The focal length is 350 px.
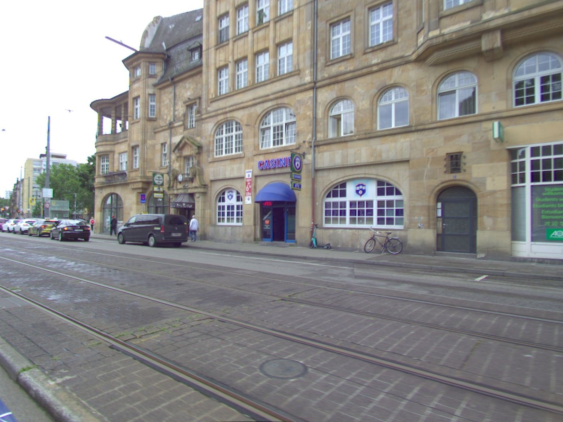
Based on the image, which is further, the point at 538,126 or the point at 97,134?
the point at 97,134

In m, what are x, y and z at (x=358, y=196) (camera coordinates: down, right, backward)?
(-0.69, 3.71, -17.50)

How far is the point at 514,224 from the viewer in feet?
45.0

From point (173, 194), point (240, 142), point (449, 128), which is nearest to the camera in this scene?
point (449, 128)

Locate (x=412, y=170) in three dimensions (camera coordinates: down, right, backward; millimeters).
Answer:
(-1711, 5578, -15599)

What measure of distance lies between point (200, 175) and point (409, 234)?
14199 mm

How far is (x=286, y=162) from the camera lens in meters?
19.5

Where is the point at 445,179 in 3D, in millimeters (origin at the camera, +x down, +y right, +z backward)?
(-1250, 6621, -14817)

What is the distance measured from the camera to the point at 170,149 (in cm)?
2632

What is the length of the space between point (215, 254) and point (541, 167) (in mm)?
12974

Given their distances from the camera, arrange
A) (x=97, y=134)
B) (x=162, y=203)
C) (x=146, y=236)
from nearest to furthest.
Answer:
(x=146, y=236) < (x=162, y=203) < (x=97, y=134)

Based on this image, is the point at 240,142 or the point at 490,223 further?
the point at 240,142

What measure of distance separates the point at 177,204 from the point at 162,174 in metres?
4.46

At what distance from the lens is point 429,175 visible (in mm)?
15216

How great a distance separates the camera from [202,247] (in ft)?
65.4

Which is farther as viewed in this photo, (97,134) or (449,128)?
(97,134)

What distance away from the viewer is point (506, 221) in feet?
44.6

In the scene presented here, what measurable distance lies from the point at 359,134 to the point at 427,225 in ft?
16.6

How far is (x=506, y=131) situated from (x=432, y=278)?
7132 millimetres

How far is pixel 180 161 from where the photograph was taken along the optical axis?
83.2 feet

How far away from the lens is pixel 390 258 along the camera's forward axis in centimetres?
1454

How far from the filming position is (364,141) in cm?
1693

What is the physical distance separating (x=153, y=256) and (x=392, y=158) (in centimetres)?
1115
